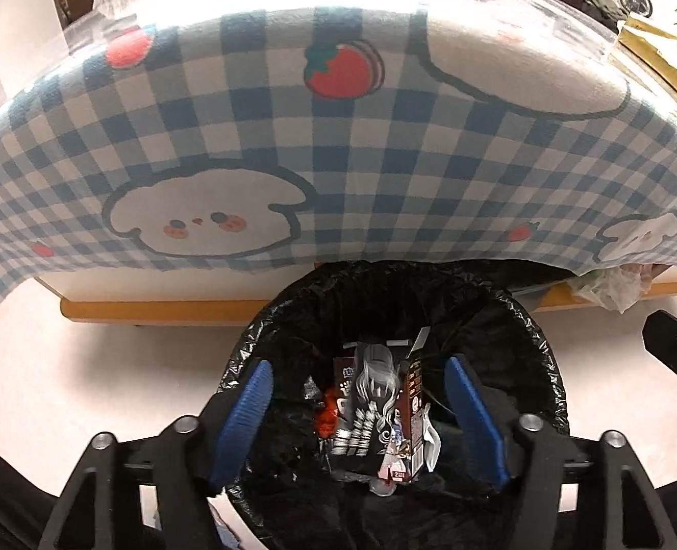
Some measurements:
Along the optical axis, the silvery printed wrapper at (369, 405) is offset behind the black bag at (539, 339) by 10 centimeters.
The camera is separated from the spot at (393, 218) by 17 centimeters.
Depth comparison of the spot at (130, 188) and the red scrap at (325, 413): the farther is the red scrap at (325, 413).
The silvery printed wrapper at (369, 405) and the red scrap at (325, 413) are 6 centimeters apart.
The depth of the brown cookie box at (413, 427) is 31 centimeters.
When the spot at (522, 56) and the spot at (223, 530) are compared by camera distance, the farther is the spot at (223, 530).
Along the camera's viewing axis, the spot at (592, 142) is 10 centimeters out.
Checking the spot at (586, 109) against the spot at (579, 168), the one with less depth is the spot at (586, 109).
